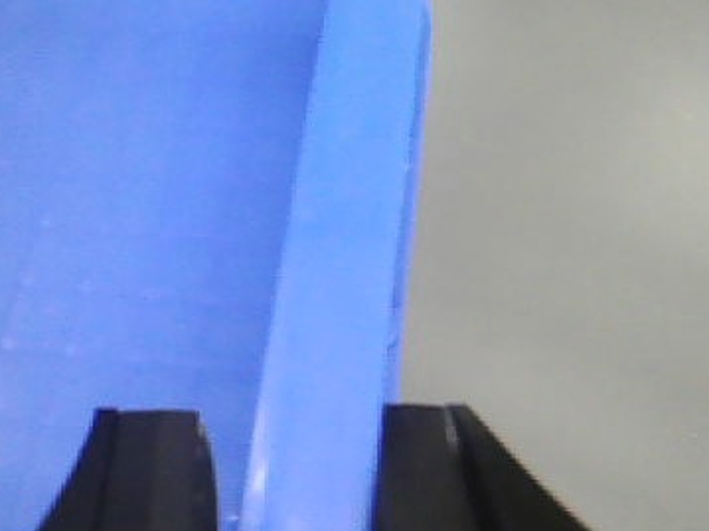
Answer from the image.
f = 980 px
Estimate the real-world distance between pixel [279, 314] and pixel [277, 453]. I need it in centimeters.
approx 3.1 cm
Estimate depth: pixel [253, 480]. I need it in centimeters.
The camera is 12.0 cm from pixel [253, 480].
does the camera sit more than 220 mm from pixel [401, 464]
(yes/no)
no
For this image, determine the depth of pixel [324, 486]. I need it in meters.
Roughly 0.114 m from the viewpoint.
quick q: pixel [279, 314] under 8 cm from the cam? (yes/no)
no
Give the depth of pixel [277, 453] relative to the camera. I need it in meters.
It's roughly 0.105 m from the lens.
